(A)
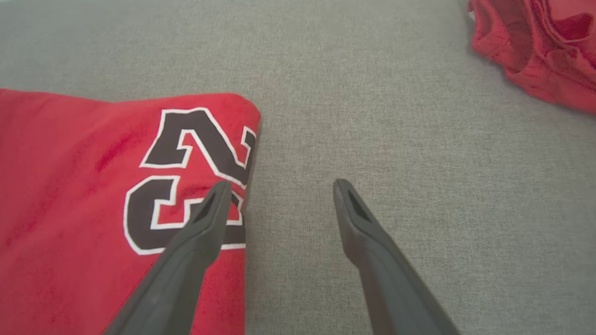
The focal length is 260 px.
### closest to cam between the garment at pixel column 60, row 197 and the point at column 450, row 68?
The garment at pixel column 60, row 197.

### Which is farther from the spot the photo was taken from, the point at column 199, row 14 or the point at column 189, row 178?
The point at column 199, row 14.

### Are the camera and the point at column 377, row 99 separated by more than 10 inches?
No.

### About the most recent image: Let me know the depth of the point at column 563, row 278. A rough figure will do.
6 inches.

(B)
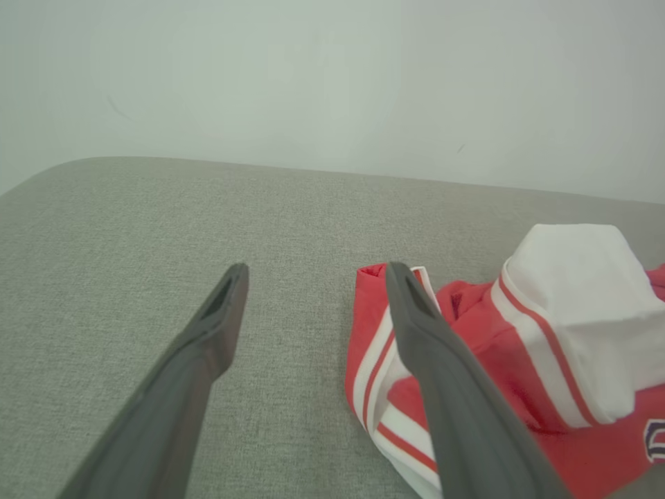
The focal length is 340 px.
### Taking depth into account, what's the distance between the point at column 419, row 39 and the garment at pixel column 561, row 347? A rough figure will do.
20 inches.

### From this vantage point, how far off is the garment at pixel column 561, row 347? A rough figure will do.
6 inches.

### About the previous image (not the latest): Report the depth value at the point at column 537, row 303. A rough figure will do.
6 inches.

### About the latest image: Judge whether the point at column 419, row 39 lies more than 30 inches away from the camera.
No.

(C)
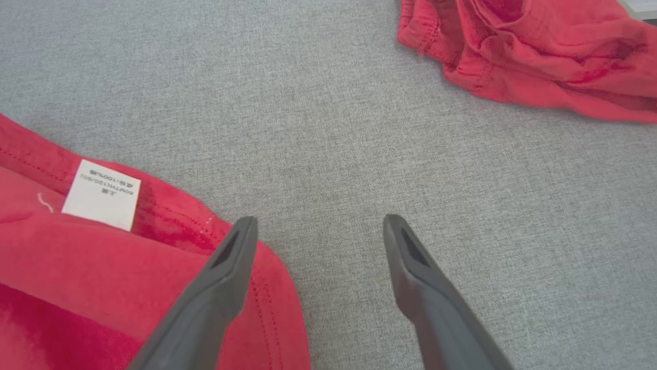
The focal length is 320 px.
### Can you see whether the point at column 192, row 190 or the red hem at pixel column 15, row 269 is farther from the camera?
The point at column 192, row 190.

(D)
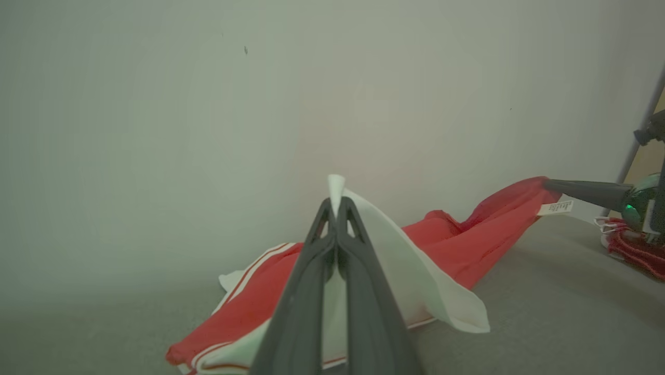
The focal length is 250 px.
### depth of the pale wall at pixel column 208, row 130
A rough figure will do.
13 inches.

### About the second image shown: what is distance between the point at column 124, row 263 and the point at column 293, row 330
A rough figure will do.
6 inches.

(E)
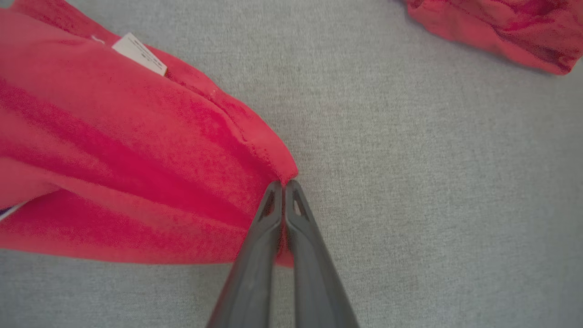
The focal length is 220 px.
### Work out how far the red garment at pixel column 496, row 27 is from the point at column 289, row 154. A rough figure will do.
7 inches.

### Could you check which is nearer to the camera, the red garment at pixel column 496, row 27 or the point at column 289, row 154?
The point at column 289, row 154.

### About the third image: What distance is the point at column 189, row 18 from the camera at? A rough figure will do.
9 inches.

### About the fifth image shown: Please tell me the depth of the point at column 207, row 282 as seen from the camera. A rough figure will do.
5 inches.

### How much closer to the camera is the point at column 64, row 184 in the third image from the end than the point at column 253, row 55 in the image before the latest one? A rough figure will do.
6 inches.

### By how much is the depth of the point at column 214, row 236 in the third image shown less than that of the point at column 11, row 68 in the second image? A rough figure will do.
13 inches.

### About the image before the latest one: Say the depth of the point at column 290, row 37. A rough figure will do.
13 inches.

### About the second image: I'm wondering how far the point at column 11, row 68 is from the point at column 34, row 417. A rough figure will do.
24 inches.

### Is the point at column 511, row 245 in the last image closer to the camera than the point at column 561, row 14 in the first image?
Yes.

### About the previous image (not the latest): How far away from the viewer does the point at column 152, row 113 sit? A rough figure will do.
12 inches.

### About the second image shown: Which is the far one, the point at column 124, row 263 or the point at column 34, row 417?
The point at column 124, row 263.

